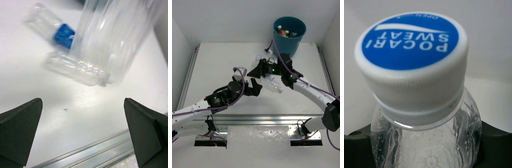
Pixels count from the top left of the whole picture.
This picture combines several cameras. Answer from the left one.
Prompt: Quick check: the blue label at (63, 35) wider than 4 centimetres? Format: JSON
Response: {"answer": true}

